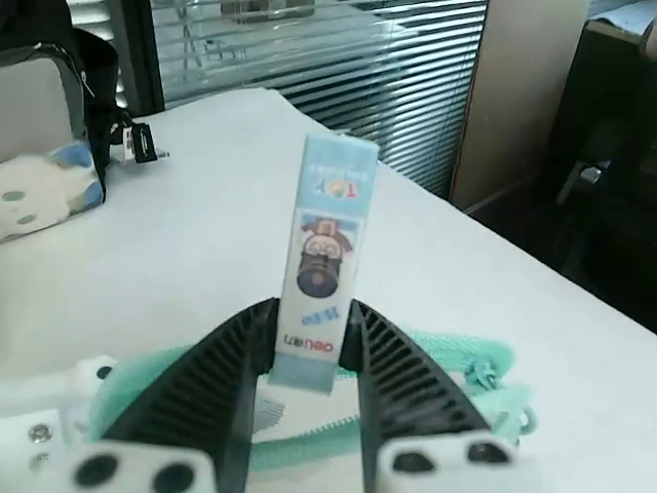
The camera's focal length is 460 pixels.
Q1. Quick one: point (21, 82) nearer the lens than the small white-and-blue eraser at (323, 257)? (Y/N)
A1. N

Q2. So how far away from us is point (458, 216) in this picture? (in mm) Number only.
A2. 515

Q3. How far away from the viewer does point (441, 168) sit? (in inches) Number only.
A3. 43.6

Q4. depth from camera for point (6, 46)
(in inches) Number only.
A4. 13.3

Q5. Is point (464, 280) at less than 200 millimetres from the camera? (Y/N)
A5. N

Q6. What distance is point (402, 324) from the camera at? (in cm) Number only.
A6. 40.0

